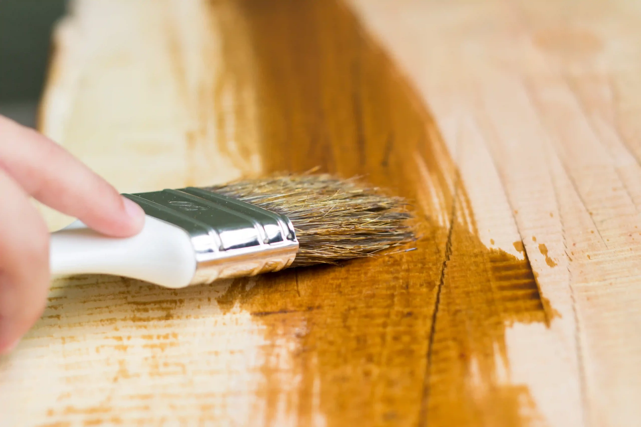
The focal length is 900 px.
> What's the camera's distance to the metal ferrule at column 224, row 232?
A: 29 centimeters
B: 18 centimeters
A
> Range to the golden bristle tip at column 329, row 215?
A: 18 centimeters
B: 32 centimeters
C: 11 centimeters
B
